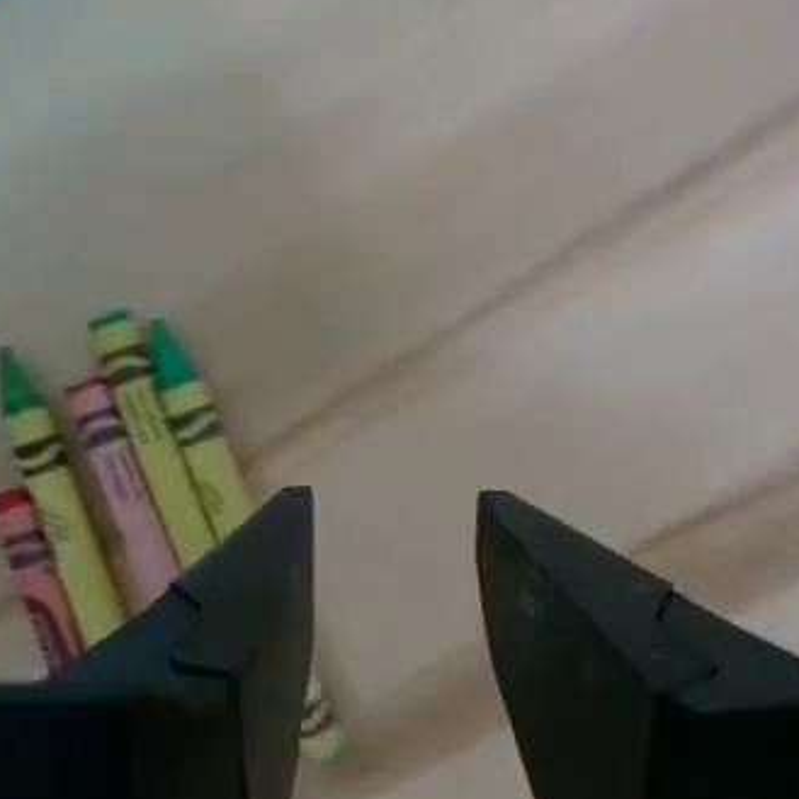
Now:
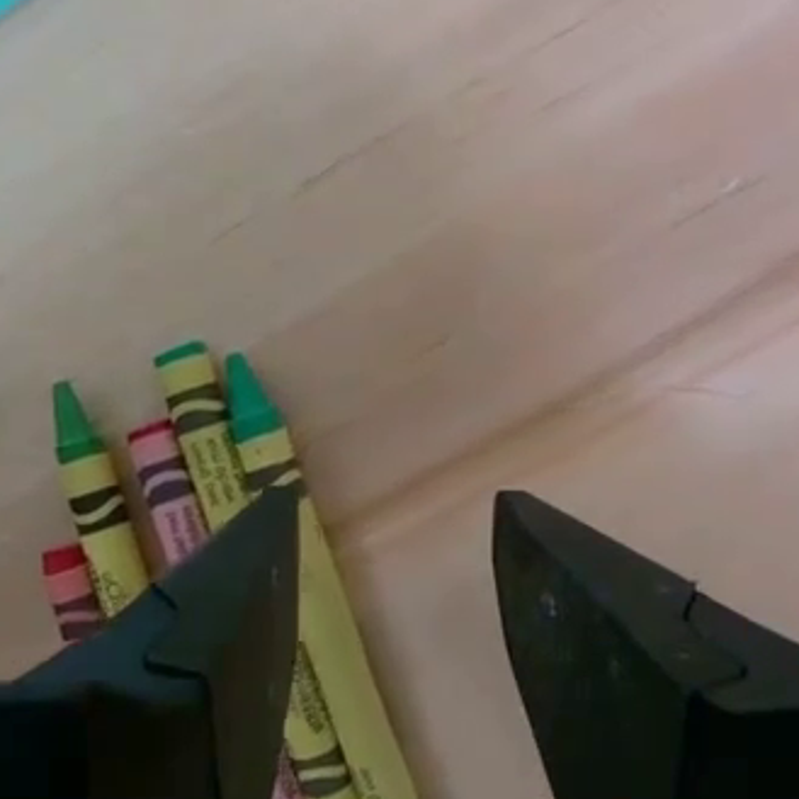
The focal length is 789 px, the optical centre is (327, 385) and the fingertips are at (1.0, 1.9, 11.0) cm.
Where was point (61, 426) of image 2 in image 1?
[4, 386]
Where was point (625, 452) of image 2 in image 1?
[462, 393]
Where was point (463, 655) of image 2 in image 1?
[346, 561]
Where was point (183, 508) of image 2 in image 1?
[118, 449]
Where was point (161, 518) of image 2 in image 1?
[99, 458]
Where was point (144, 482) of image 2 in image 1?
[82, 429]
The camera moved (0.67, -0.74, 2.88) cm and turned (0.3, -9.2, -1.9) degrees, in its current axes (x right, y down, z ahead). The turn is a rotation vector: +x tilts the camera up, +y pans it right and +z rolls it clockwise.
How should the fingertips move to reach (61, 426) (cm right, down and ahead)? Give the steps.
In image 1: (4, 386)
Lens distortion: small
With the camera's turn undone = (4, 386) rotated by (-0.3, 9.2, 1.9) degrees = (144, 382)
Parallax in x = 144 − 61 = 83 px
Pixels from centre = 144 − 327 = -183 px
Depth = (focal length × move right − pixels from centre × move ahead) / parallax = (789 × 0.67 − (-183) × 2.88) / 83 = (528.63 − (-527.04)) / 83 = 1055.67 / 83 = 12.7 cm
Right of the camera = (x − centre x) × depth / focal length = (61 − 327) × 12.7 / 789 = -4.3 cm
Down from the camera = (y − centre y) × depth / focal length = (426 − 385) × 12.7 / 789 = 0.7 cm
From the fingertips = (right, down, depth) − fingertips = (-4.3, 0.7, 12.7) − (1.0, 1.9, 11.0) = (-5.3, -1.2, 1.7) cm
Between the fingers? no
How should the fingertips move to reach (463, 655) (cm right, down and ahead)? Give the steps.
In image 1: (346, 561)
Lens distortion: small
With the camera's turn undone = (346, 561) rotated by (-0.3, 9.2, 1.9) degrees = (468, 571)
Parallax in y = 571 − 655 = -84 px
Pixels from centre = 571 − 385 = 186 px
Depth = (focal length × move down − pixels from centre × move ahead) / parallax = (789 × (-0.74) − 186 × 2.88) / (-84) = (-583.86 − 535.68) / (-84) = -1119.54 / (-84) = 13.3 cm
Right of the camera = (x − centre x) × depth / focal length = (463 − 327) × 13.3 / 789 = 2.3 cm
Down from the camera = (y − centre y) × depth / focal length = (655 − 385) × 13.3 / 789 = 4.6 cm
From the fingertips = (right, down, depth) − fingertips = (2.3, 4.6, 13.3) − (1.0, 1.9, 11.0) = (1.3, 2.7, 2.3) cm
Between the fingers? no
